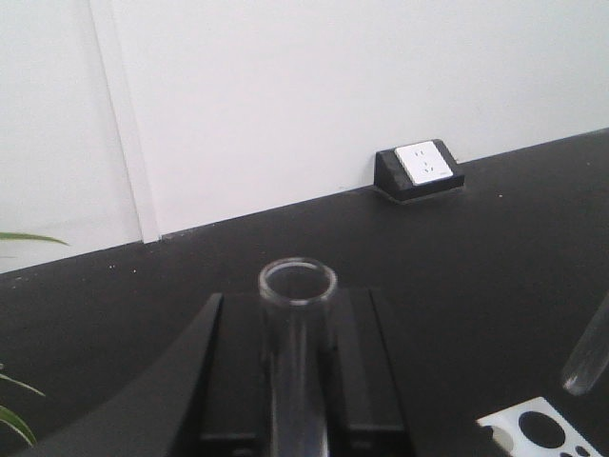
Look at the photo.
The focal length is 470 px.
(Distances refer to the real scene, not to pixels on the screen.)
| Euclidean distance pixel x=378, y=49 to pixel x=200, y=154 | 349 mm |
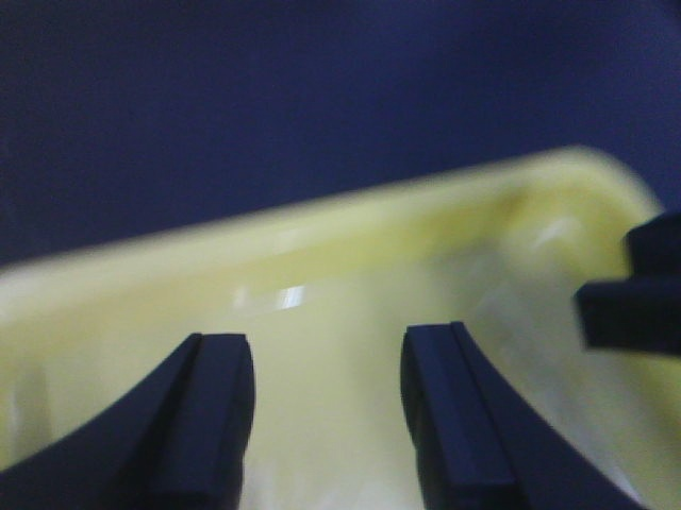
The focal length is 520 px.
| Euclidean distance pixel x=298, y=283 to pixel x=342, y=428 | 69 mm |
